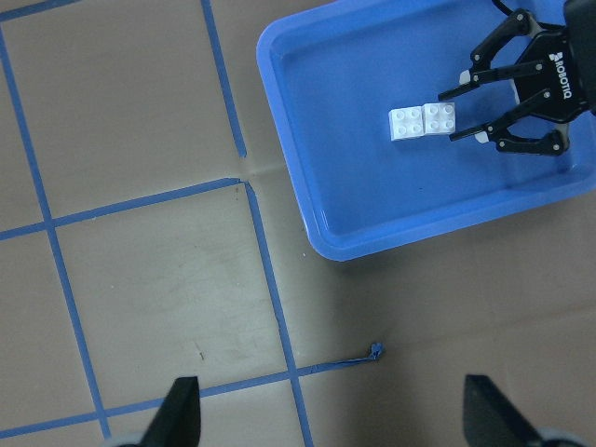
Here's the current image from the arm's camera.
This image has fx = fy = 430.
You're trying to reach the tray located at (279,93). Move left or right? Left
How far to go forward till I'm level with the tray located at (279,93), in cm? 31.9 cm
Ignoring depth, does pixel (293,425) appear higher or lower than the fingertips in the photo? Lower
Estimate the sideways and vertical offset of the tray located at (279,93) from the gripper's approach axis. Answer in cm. Left 3.7 cm and up 16.2 cm
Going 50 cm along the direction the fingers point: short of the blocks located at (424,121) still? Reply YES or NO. NO
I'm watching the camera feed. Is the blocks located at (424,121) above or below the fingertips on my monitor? Above
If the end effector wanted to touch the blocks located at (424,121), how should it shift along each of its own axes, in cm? Right 12.0 cm, up 13.5 cm and forward 33.0 cm
